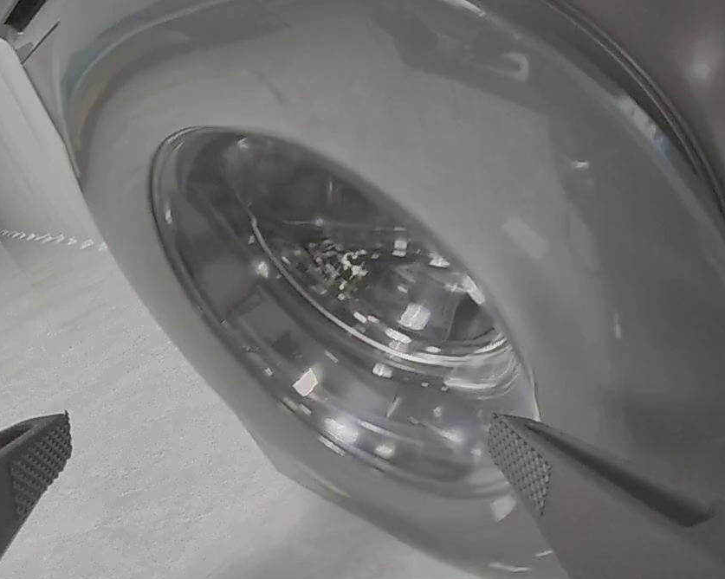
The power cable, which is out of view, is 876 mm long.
How do the door at (337, 291) and the surface at (84, 484) compare, which is closer to the camera? Answer in JSON.
Answer:
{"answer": "door at (337, 291)"}
how far away is the surface at (141, 513) from the camera in this shot
Give it in inches. Answer in JSON.
Answer:
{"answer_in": 29.2}
Range to the surface at (417, 357), in inches? Answer in JSON.
Answer:
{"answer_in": 17.3}
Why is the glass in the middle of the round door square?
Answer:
The glass in the middle of the round door is not square; it is rounded.
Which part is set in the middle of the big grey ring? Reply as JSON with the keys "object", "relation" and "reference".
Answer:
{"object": "clear shiny glass", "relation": "in", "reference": "big grey ring"}
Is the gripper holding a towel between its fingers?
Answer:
No, there is no towel between the gripper's fingers.
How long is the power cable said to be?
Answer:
The power cable is said to be 876 mm long.
